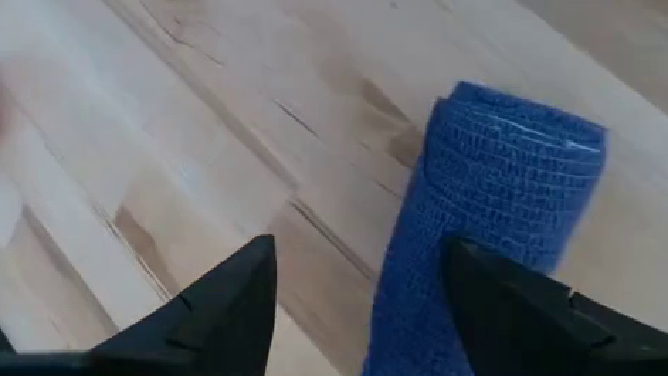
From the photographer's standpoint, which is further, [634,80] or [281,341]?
[281,341]

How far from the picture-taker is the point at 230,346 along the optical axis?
6.9 centimetres

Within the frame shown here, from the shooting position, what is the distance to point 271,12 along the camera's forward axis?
149 millimetres

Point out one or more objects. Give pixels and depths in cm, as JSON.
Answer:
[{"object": "purple roll", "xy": [471, 224], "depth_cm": 10.8}]

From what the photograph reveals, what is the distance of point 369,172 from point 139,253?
4.43 inches

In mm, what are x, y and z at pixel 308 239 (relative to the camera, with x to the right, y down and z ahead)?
(-9, 18, 160)

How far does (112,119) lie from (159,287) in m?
0.073

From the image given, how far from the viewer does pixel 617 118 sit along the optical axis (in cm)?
11.6

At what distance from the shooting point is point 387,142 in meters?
0.142

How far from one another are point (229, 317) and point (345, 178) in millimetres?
87

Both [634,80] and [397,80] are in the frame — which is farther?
[397,80]

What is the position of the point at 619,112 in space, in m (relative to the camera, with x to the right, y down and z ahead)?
(0.071, -0.019, 0.115)

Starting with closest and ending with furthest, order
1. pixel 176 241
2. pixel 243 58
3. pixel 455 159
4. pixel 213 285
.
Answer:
1. pixel 213 285
2. pixel 455 159
3. pixel 243 58
4. pixel 176 241

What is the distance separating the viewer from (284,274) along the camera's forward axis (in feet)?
0.547

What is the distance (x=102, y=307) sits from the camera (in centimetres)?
20.4

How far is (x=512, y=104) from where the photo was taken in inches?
4.19

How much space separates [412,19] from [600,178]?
0.217ft

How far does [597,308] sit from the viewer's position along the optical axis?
0.231 ft
